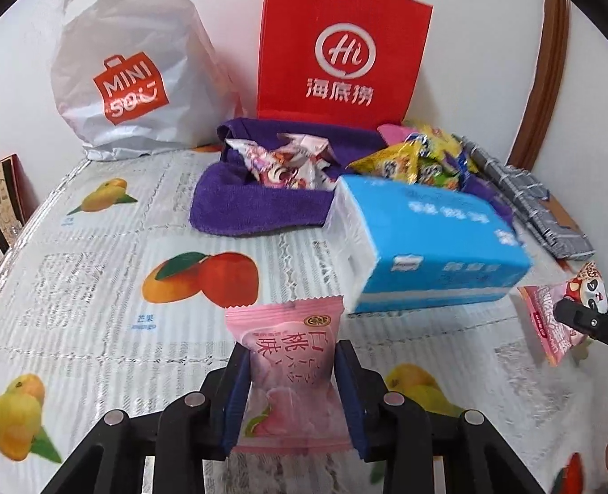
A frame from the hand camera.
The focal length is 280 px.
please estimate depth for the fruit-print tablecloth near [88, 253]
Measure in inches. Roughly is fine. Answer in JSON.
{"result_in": 7}
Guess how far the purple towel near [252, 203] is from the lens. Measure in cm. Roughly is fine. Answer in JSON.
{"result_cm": 20}
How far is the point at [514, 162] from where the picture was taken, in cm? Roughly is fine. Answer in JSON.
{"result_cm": 57}
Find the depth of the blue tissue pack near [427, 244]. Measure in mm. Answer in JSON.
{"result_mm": 148}
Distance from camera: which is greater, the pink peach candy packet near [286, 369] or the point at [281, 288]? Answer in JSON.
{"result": "point at [281, 288]"}
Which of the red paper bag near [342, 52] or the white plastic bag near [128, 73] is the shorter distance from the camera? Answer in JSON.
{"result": "white plastic bag"}
